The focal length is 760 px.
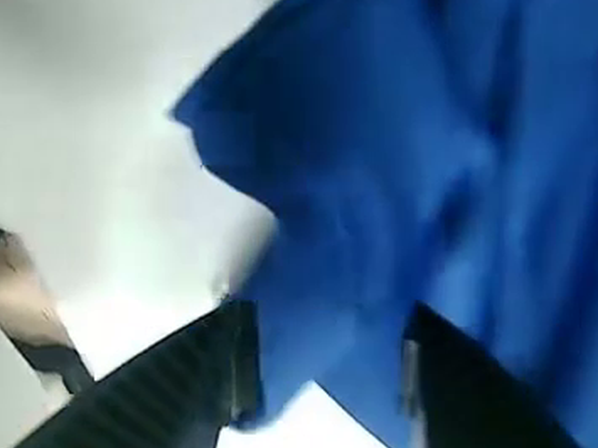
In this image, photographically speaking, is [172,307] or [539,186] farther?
[172,307]

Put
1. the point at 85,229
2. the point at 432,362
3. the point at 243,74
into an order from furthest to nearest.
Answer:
the point at 85,229 → the point at 243,74 → the point at 432,362

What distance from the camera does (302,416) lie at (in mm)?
194

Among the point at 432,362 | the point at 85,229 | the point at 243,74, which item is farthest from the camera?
the point at 85,229

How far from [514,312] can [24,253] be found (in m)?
0.118

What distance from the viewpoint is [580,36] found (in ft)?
0.427

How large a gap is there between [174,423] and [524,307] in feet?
0.279

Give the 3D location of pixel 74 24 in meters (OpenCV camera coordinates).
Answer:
(-0.045, -0.040, 0.152)

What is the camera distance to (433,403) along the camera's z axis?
0.107 m

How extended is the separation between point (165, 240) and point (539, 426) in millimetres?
99

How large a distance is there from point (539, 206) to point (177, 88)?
7.5cm

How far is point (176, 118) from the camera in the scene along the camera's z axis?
0.157 m

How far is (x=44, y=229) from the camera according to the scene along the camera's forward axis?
0.181 meters

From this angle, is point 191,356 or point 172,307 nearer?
point 191,356

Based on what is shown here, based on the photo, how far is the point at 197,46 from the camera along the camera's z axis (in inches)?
5.82

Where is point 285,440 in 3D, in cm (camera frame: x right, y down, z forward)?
(-0.4, 5.7, 20.0)

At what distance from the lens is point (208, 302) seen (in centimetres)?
18.1

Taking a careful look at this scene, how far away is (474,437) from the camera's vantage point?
0.323ft

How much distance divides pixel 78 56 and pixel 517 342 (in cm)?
10.9

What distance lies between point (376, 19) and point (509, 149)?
0.115 feet

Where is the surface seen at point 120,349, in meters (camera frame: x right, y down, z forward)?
(-0.046, 0.032, 0.196)

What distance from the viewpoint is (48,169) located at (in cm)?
17.1

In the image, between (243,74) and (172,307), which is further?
(172,307)
